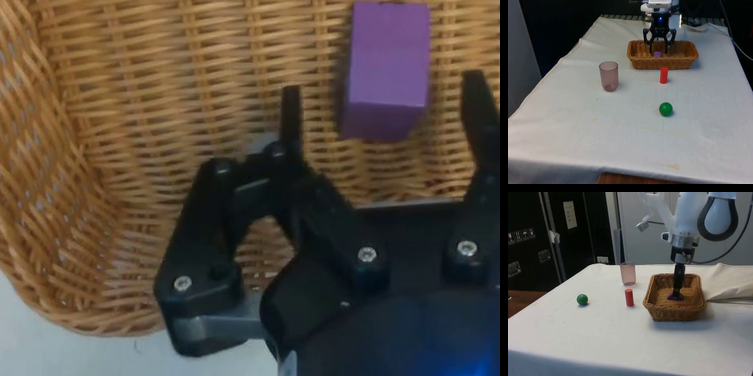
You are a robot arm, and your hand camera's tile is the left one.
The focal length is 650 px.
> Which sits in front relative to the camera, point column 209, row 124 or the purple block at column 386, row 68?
purple block at column 386, row 68
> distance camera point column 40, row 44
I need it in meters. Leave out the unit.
0.28
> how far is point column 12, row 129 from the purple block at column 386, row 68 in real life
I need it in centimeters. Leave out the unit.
15
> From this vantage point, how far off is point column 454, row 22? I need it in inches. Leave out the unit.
10
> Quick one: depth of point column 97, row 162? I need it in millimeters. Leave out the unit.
304
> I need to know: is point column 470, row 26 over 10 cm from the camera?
yep
